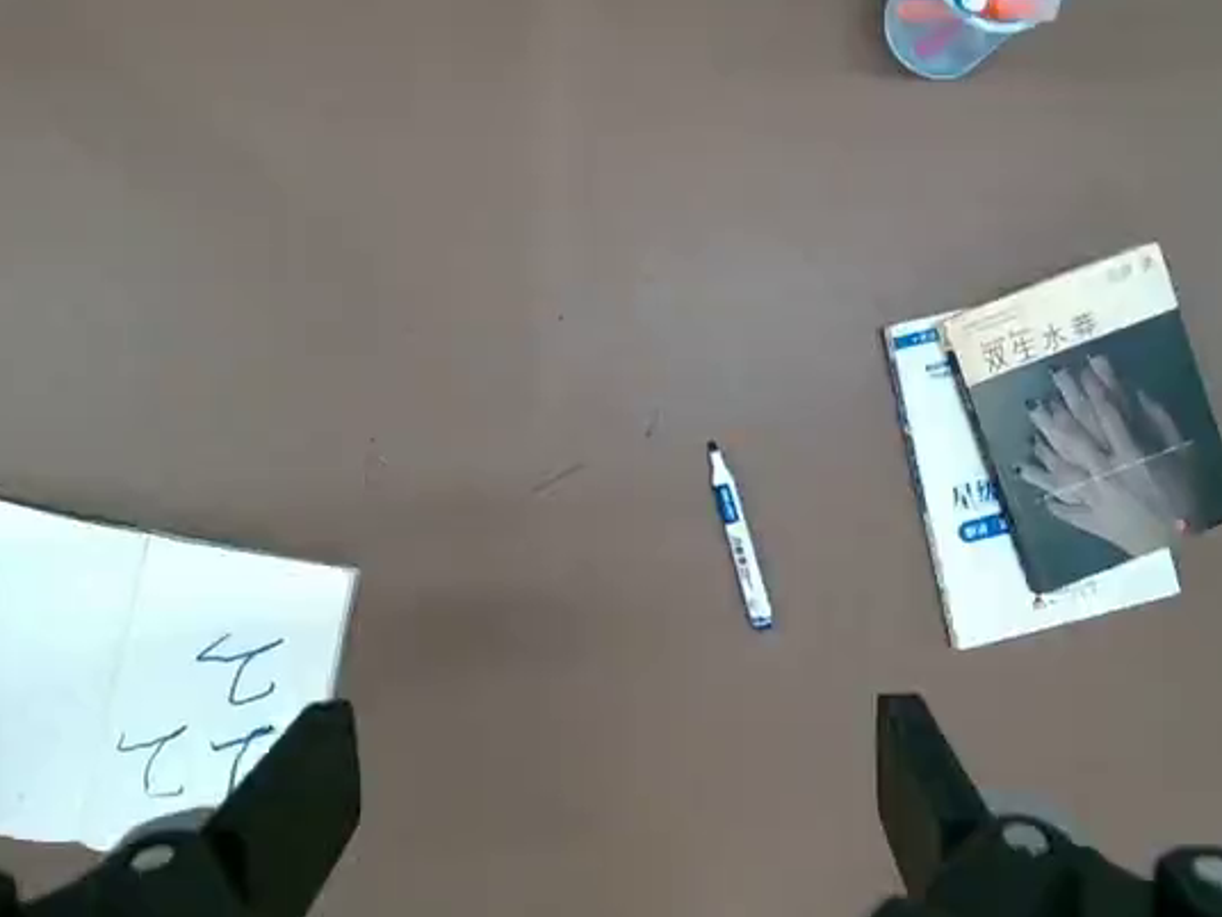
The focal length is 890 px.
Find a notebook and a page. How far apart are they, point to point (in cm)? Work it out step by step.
Notebook: pixel (126, 667), depth ≈ 59.2 cm
Page: pixel (39, 582), depth ≈ 58.8 cm
Offset across the image ≈ 8.1 cm
Depth offset = 59.2 − 58.8 = 0.4 cm
Total distance = √(offset across the image² + depth offset²) = √(8.1² + 0.4²) = 8.1 cm
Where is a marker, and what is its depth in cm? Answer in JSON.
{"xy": [728, 500], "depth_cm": 62.3}
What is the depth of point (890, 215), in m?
0.639
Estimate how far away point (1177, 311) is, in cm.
62.4
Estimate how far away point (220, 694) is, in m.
0.598
